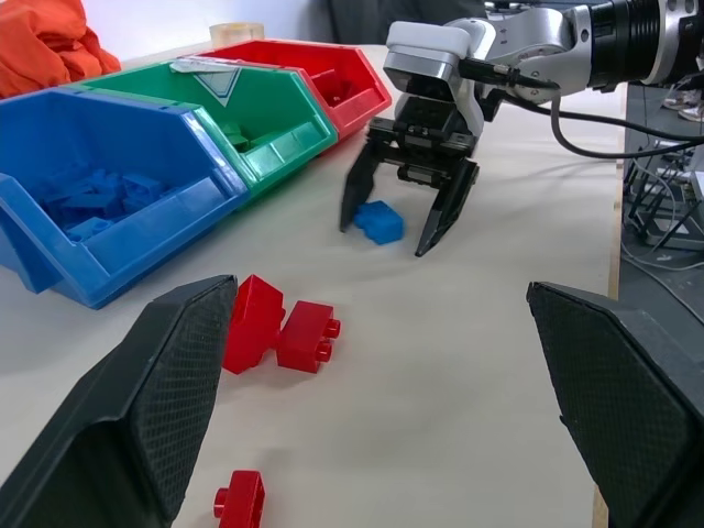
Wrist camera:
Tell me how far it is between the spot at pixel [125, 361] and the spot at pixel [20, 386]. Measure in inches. 7.6 inches.
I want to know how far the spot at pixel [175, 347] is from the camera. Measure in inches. 2.7 inches.
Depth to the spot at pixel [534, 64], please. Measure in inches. 11.5 inches.
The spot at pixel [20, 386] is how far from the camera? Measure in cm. 20.5 centimeters.
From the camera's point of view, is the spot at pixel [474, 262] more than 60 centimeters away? Nope.
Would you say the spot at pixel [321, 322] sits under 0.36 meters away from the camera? Yep.
